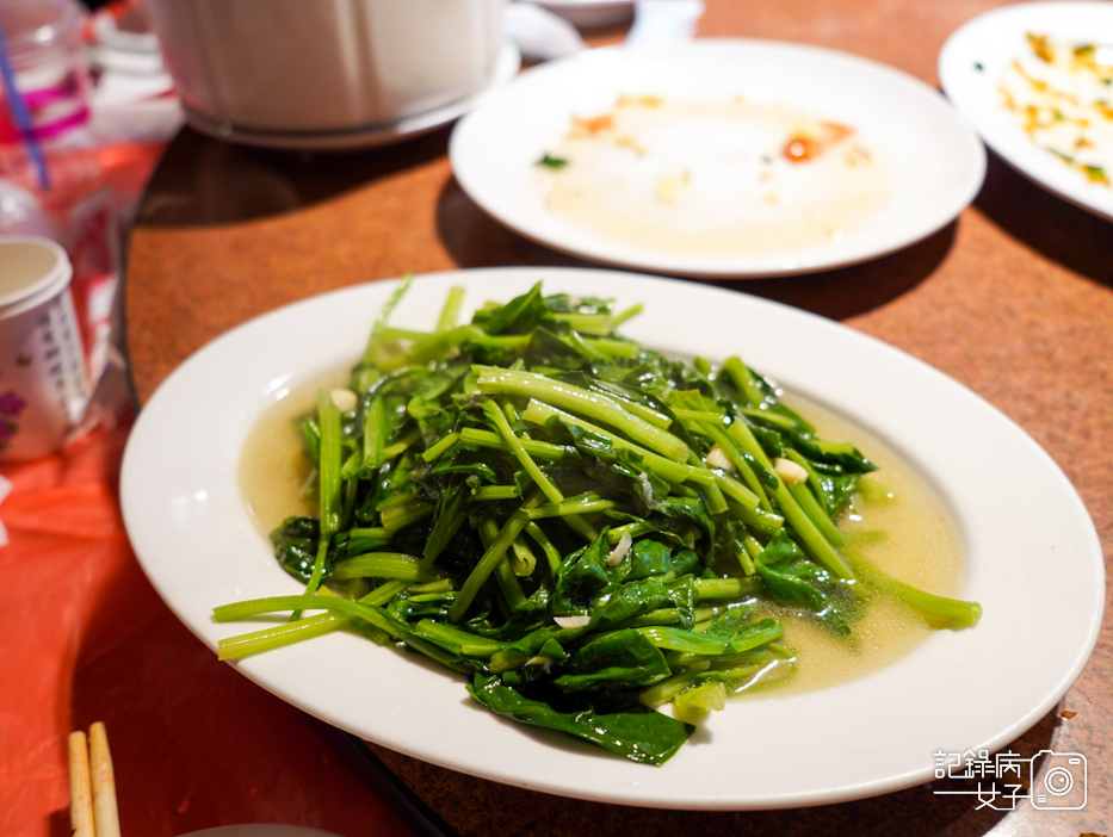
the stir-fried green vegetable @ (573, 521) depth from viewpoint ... 35.1 centimetres
